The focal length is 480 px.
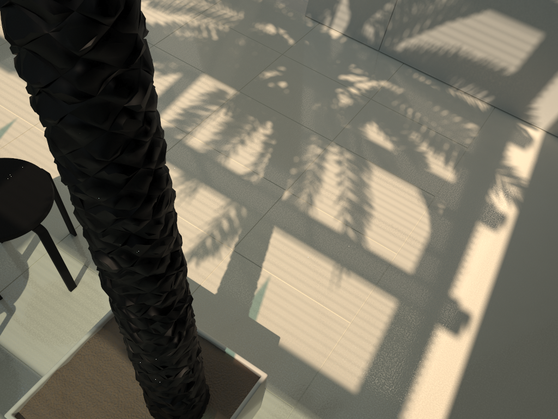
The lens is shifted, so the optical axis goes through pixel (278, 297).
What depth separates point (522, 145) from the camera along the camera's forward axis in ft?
16.2

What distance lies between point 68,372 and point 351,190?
2886 mm

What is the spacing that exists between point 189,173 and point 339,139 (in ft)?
5.00

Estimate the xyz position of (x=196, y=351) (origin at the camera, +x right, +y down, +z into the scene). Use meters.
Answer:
(-0.34, 0.22, 1.96)

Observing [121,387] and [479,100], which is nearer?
[121,387]

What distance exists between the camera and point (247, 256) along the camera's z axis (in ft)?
12.8

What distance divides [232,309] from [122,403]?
49.8 inches

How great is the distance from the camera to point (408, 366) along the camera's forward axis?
11.7 ft

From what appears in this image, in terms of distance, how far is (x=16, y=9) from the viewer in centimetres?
74

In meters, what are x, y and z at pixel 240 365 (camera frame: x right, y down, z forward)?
(-0.23, 0.39, 2.77)

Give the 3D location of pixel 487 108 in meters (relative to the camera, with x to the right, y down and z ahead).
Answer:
(2.27, -2.05, 5.16)

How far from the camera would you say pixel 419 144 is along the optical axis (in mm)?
4774

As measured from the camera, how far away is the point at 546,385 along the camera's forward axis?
141 inches

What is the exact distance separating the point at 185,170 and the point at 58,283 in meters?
1.50

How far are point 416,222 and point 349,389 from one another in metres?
1.74

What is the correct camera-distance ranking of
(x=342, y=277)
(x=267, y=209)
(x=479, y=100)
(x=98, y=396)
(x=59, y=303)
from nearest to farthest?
(x=98, y=396) → (x=59, y=303) → (x=342, y=277) → (x=267, y=209) → (x=479, y=100)

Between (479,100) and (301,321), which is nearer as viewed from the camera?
(301,321)

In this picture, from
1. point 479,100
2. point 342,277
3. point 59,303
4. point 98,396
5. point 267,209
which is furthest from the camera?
point 479,100

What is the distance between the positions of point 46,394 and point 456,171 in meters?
4.04

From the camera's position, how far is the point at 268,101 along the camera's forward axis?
16.0ft

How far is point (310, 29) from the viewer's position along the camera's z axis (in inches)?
219

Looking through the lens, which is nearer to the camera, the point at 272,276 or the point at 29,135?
the point at 272,276

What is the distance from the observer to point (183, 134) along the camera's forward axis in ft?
14.8
